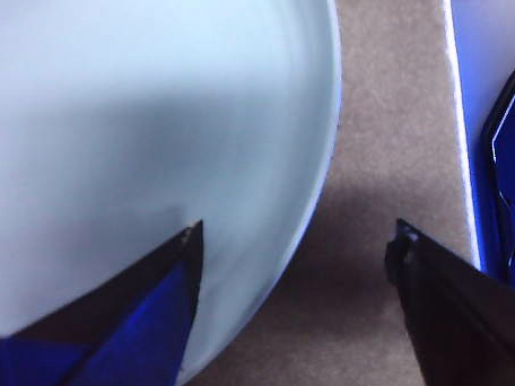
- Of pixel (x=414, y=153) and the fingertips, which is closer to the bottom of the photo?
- the fingertips
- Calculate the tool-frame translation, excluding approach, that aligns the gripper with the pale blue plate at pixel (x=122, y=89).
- left 6.7 cm and up 2.0 cm
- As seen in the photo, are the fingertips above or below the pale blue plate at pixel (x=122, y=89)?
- below
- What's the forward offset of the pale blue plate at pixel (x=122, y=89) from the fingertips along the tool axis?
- about 7.4 cm
